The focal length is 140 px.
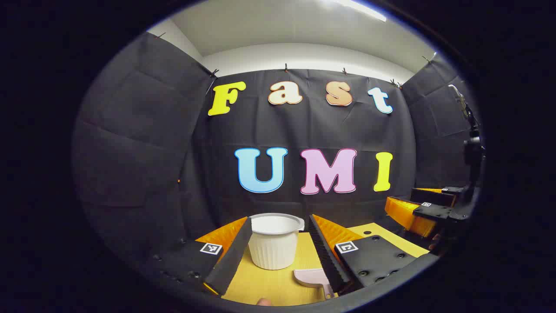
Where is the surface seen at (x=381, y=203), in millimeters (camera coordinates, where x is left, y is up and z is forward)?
(-656, -319, 657)

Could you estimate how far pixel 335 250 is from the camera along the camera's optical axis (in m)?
0.065

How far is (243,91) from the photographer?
0.797 meters

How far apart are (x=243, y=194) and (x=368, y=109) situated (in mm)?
1015

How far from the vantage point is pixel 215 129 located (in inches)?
30.74

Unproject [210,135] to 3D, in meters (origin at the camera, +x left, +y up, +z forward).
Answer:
(0.414, 0.164, 0.777)

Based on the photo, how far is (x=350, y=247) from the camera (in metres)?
0.060

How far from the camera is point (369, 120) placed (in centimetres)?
73.4

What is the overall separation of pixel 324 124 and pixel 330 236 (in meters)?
0.745

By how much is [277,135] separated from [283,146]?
78mm

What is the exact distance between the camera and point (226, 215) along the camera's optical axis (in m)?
0.741

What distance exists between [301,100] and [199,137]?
0.684 metres

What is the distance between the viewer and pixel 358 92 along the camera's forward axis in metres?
0.749

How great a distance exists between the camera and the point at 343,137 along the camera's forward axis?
2.389 feet

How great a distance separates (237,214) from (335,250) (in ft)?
2.594

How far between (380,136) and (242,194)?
96.2 cm

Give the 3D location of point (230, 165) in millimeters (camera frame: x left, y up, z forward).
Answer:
(270, -43, 764)

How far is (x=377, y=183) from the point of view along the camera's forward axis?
0.688 meters
